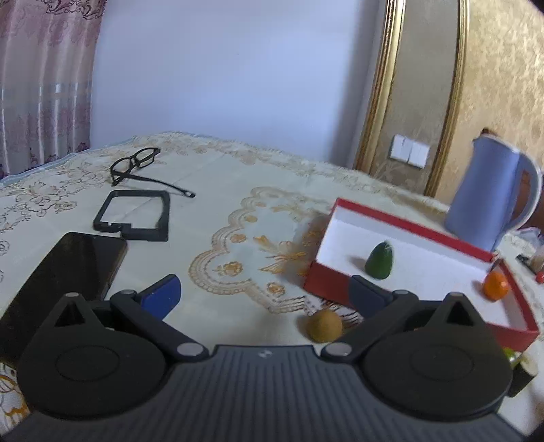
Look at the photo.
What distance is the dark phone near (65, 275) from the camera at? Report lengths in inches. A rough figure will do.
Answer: ~6in
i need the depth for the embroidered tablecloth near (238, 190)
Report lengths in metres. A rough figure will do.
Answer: ~0.41m
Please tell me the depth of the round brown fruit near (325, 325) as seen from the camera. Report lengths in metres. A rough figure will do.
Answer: ~0.17m
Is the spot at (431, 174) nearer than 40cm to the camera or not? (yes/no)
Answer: No
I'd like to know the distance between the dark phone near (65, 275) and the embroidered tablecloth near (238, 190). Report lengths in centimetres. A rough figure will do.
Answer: ~29cm
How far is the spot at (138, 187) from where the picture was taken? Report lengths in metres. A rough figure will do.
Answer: ~0.35m
